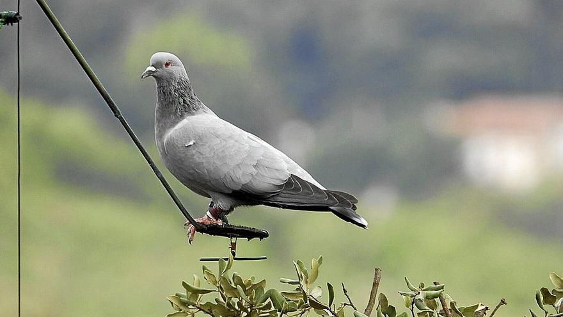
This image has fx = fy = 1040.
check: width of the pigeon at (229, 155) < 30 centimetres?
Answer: Yes
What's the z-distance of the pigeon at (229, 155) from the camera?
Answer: Roughly 120 centimetres
